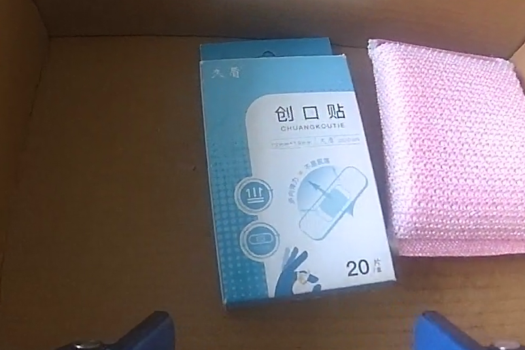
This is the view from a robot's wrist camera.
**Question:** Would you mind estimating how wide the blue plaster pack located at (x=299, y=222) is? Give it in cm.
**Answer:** 7.1 cm

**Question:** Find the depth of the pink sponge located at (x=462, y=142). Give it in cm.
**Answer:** 21.7 cm

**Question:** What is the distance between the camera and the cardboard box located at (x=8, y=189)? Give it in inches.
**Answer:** 7.9 in

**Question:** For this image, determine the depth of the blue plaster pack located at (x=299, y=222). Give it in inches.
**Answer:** 8.0 in

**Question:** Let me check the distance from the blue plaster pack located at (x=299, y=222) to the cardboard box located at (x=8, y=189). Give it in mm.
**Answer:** 136 mm

